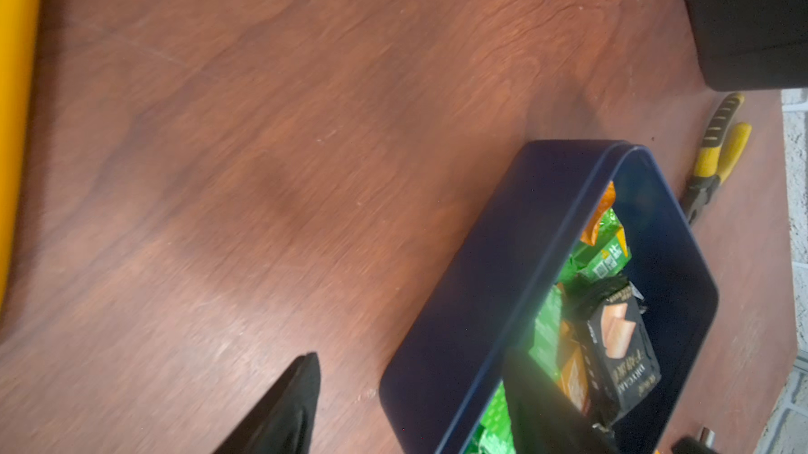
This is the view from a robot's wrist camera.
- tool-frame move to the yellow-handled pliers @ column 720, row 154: right 31.3 cm; down 2.2 cm; forward 22.9 cm
